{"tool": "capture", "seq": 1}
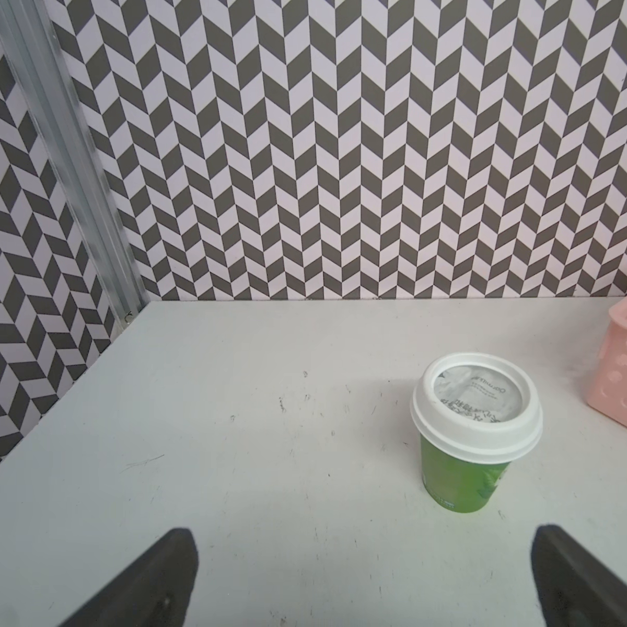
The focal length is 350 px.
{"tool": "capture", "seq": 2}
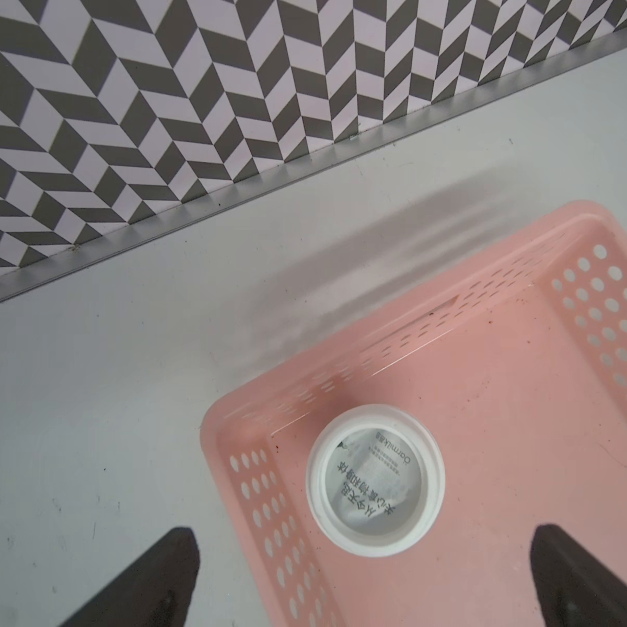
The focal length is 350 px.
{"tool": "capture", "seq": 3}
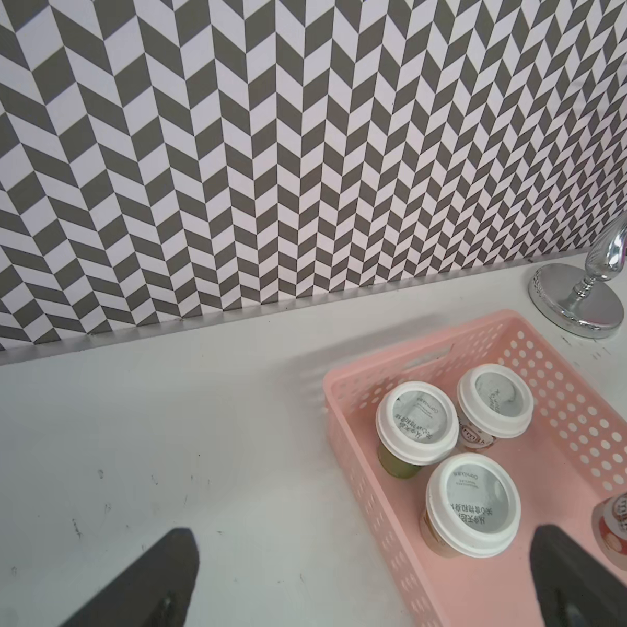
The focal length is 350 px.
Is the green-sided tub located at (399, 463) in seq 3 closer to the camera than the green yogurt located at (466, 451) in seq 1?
No

